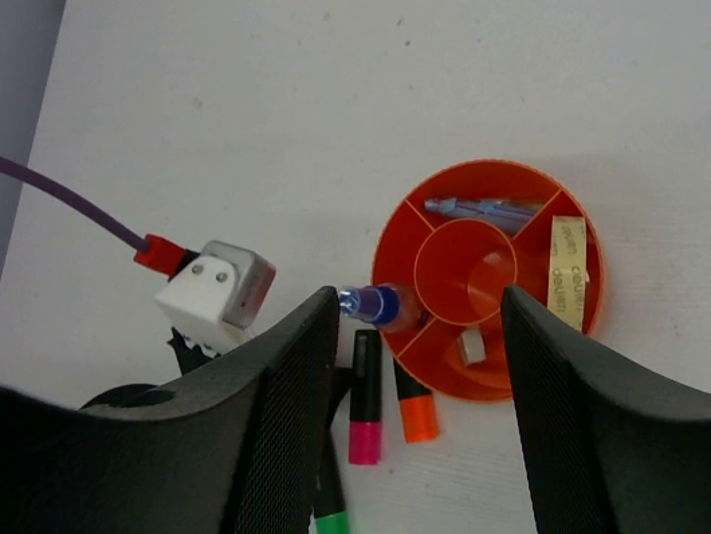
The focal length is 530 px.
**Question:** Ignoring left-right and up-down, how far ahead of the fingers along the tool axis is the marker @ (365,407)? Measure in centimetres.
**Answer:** 7.2 centimetres

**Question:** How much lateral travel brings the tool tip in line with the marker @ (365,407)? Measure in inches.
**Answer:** 1.8 inches to the left

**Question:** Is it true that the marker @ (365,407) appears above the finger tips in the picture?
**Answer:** no

